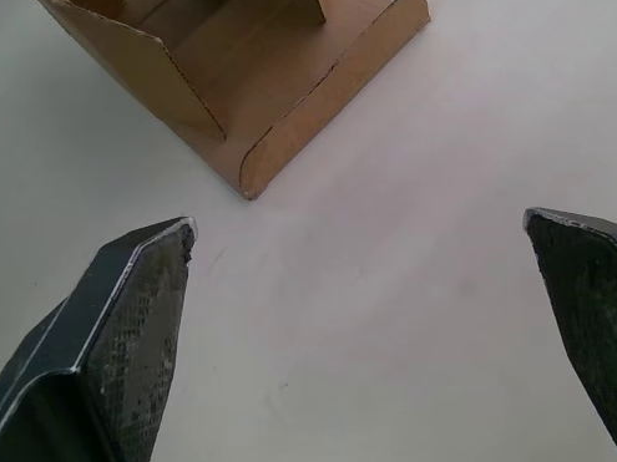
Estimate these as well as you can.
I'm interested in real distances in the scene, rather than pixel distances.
(1) What is the distance between the point at (x=177, y=315) and the point at (x=106, y=451), measured point to point? Reply in plain English.
Solution: Between the point at (x=177, y=315) and the point at (x=106, y=451), the distance is 3 cm.
(2) Which one is more distant from the lens: the point at (x=177, y=315) or the point at (x=210, y=156)? Reply in plain English.
Solution: Given the point at (x=177, y=315) and the point at (x=210, y=156), the farther one from the lens is the point at (x=210, y=156).
(3) i need the depth for the point at (x=106, y=451)
Reply in plain English.
Solution: The point at (x=106, y=451) appears at a camera distance of 6 cm.
